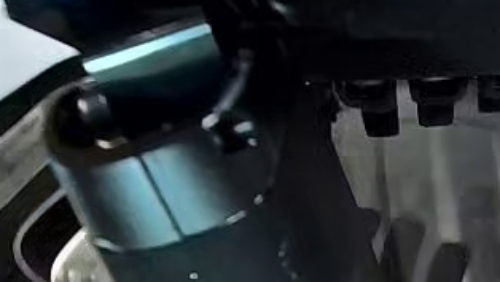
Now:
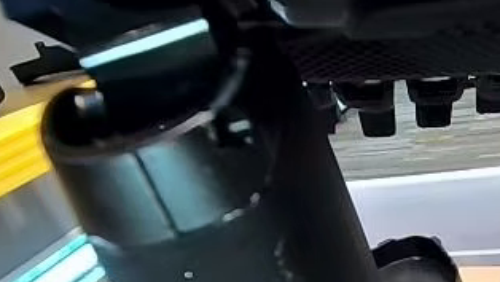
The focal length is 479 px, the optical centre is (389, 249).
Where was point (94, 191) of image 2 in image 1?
on the gripper
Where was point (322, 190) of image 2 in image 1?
on the gripper
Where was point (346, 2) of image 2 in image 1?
on the gripper
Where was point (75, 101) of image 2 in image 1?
on the gripper
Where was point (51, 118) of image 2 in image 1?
on the gripper
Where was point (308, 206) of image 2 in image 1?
on the gripper
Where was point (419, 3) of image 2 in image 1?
on the gripper
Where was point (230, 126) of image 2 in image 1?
on the gripper
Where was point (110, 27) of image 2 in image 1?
on the gripper
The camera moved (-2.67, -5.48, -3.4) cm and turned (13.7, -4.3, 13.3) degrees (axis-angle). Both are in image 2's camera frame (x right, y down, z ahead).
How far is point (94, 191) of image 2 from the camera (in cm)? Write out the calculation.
Match in image 1: it moves with the camera, so can't triangulate
Estimated depth: about 5.6 cm
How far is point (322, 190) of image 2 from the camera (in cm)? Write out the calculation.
Match in image 1: it moves with the camera, so can't triangulate
Estimated depth: about 6.9 cm
